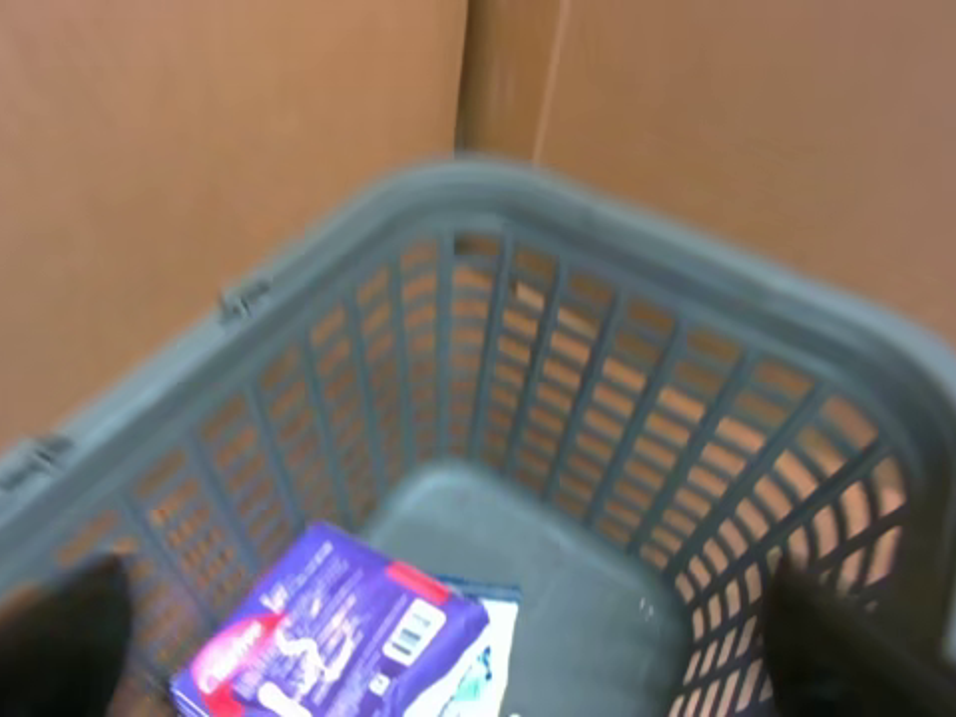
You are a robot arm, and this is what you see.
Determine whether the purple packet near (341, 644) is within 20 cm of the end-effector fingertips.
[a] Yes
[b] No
b
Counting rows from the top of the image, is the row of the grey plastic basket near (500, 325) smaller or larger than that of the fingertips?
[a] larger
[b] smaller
b
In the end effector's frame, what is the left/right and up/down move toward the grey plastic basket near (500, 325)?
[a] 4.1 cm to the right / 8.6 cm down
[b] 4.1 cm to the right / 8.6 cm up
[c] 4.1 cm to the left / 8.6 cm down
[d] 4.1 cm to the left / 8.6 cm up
a
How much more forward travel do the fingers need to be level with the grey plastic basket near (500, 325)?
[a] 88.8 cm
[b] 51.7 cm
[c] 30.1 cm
c
